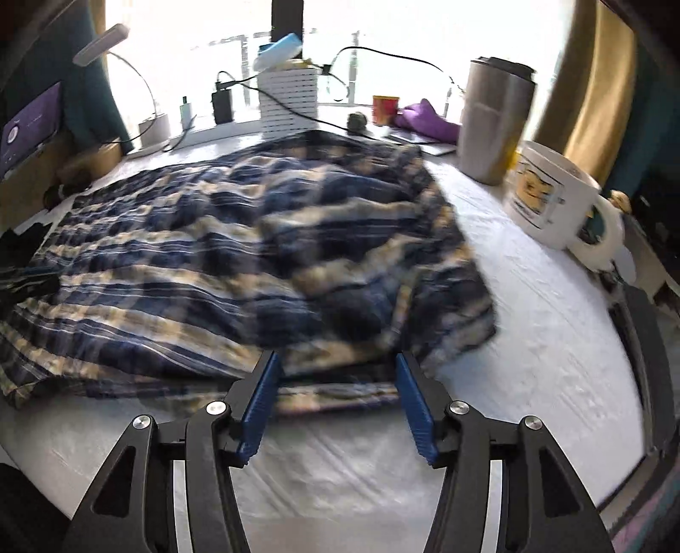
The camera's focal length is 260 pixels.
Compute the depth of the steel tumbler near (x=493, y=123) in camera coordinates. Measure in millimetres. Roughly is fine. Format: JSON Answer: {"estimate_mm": 204}
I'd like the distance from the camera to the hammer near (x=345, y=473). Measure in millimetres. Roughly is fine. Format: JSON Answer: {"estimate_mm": null}
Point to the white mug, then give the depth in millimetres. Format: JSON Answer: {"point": [553, 196], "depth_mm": 157}
